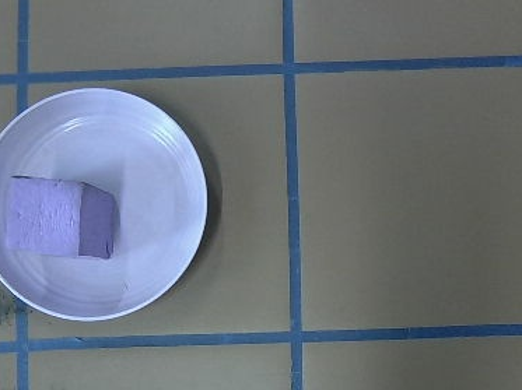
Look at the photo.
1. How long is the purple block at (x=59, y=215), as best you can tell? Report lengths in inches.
3.3
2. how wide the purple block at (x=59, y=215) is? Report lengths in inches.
2.3
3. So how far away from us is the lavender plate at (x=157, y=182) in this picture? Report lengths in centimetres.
57.0
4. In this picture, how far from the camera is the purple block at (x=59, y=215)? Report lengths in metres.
0.506
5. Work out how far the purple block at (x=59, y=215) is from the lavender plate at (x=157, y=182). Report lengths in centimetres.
9.4
